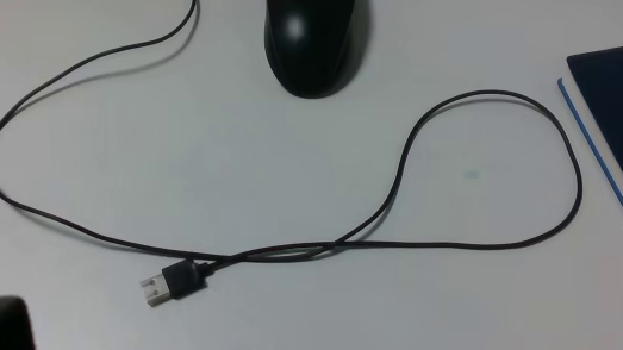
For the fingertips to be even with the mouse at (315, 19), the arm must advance 30cm.
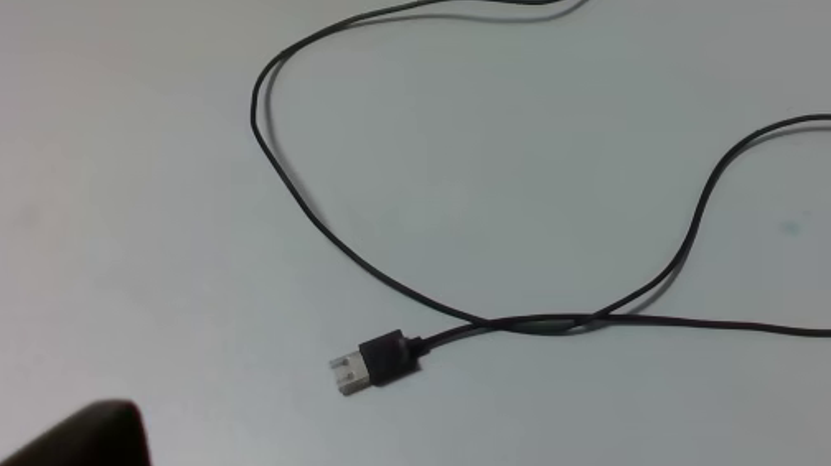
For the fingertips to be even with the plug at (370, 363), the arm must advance 21cm.
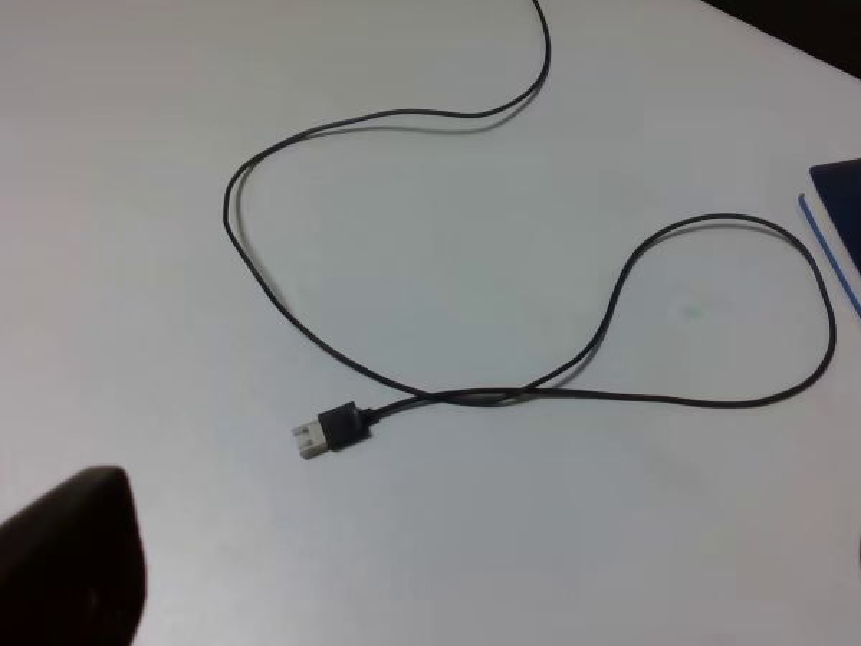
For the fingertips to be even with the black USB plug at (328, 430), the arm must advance 21cm.
